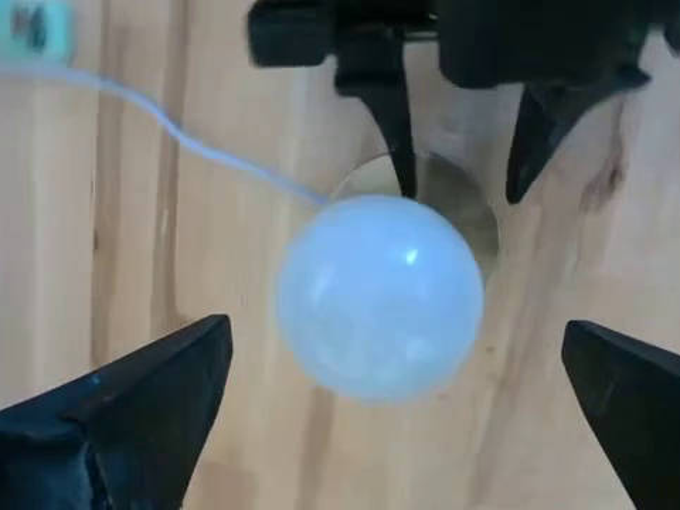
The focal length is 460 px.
Which way, right or left, would the pale green switch travel in the picture if someone kicked it straight at the bulb? Answer in JSON.
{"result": "right"}
Sorting items by how far they are from the camera, closest first, does the pale green switch come after the bulb? Answer in JSON.
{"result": "yes"}
In a horizontally flipped copy of this photo, is the bulb to the right or left of the pale green switch? Answer in JSON.
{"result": "left"}
For a loop over y counting up from 0 in top-left-origin pixel coordinates, which is reached first, the bulb or the pale green switch? Answer in JSON.
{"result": "the pale green switch"}
